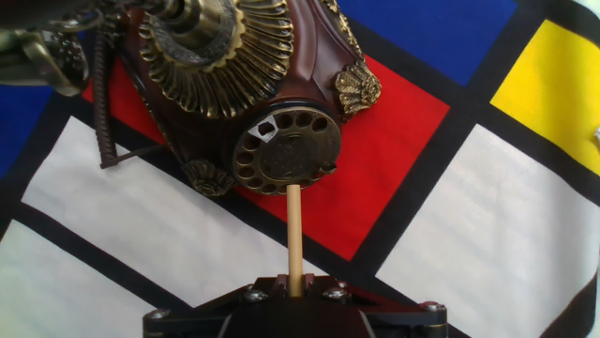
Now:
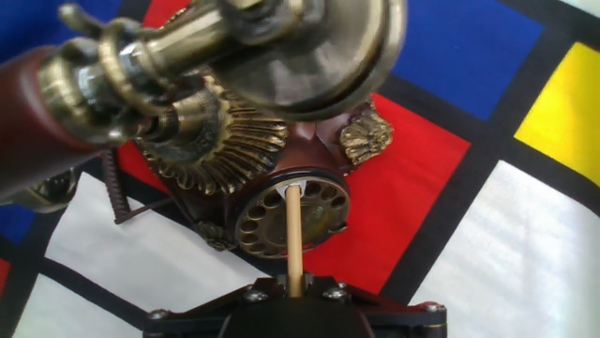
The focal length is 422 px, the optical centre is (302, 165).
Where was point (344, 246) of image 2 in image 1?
[328, 201]
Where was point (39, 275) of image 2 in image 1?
[13, 221]
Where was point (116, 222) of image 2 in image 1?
[102, 166]
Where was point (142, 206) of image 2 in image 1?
[129, 152]
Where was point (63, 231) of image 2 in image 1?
[44, 175]
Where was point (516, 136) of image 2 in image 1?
[491, 102]
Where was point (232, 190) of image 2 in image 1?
[233, 114]
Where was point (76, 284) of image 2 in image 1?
[52, 232]
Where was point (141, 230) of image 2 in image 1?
[126, 178]
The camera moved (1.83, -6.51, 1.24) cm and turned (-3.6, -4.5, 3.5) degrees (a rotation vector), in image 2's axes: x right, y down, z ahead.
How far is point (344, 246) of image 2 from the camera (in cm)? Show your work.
In image 1: (328, 201)
Lens distortion: small
With the camera's turn undone = (328, 201) rotated by (3.6, 4.5, -3.5) degrees = (363, 172)
Parallax in y = 172 - 246 = -74 px
Pixels from centre = 172 - 165 = 7 px
Depth = (focal length × move down - pixels from centre × move ahead) / parallax = (422 × (-6.51) - 7 × 1.24) / (-74) = (-2747.22 - 8.68) / (-74) = -2755.9 / (-74) = 37.2 cm
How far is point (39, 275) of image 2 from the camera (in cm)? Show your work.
In image 1: (13, 221)
Lens distortion: small
With the camera's turn undone = (13, 221) rotated by (3.6, 4.5, -3.5) degrees = (64, 208)
Parallax in y = 208 - 275 = -67 px
Pixels from centre = 208 - 165 = 43 px
Depth = (focal length × move down - pixels from centre × move ahead) / parallax = (422 × (-6.51) - 43 × 1.24) / (-67) = (-2747.22 - 53.32) / (-67) = -2800.54 / (-67) = 41.8 cm
